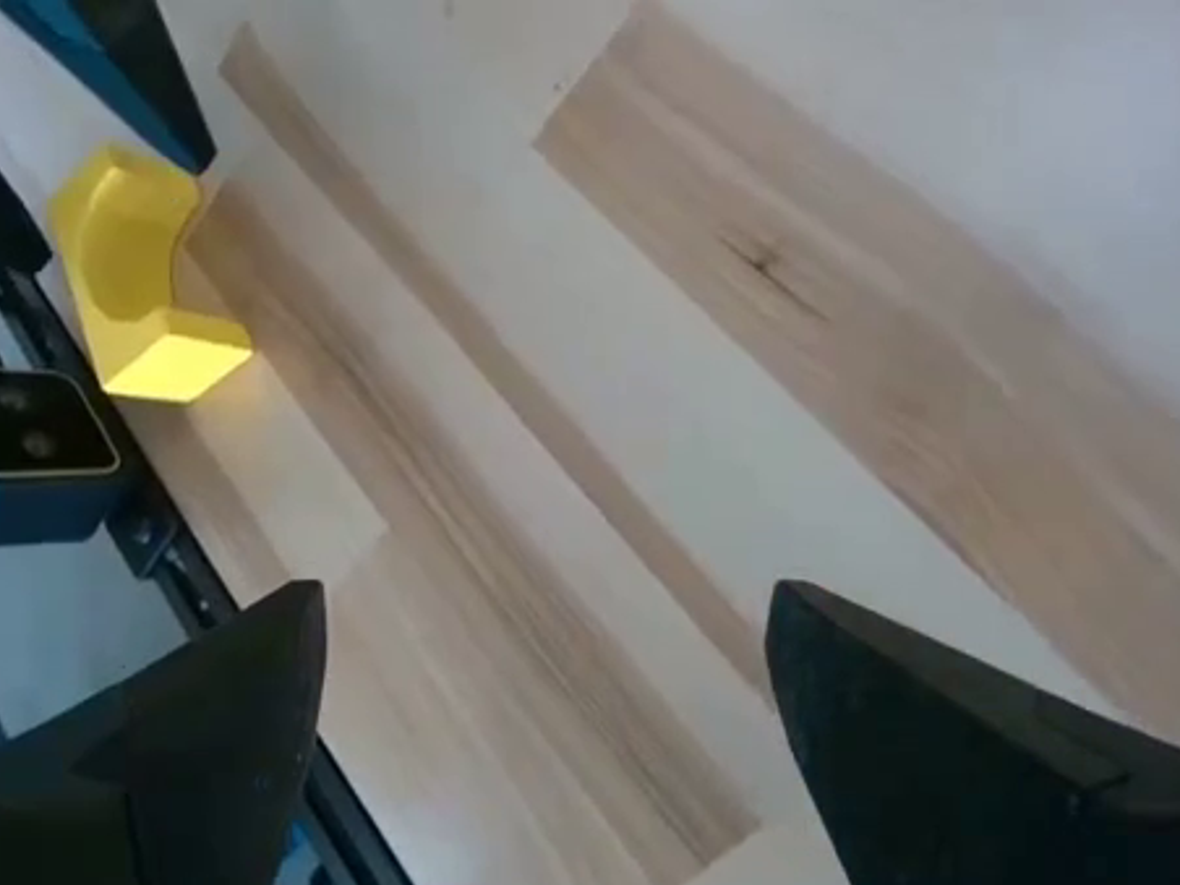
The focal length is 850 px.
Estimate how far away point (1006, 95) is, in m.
0.14
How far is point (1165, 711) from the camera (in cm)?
13.1
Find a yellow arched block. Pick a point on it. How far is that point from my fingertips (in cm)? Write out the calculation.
Where the fingertips would meet: pixel (552, 621), depth ≈ 10.9 cm
Yellow arched block: pixel (165, 351), depth ≈ 21.6 cm
Ahead = object depth - fingertip depth = 21.6 - 10.9 = 10.7 cm
Right of the fingertips ≈ -8.9 cm
Down from the fingertips ≈ -5.1 cm
Distance = √(ahead² + right² + down²) = √(10.7² + (-8.9)² + (-5.1)²) = 14.8 cm
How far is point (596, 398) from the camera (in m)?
0.18
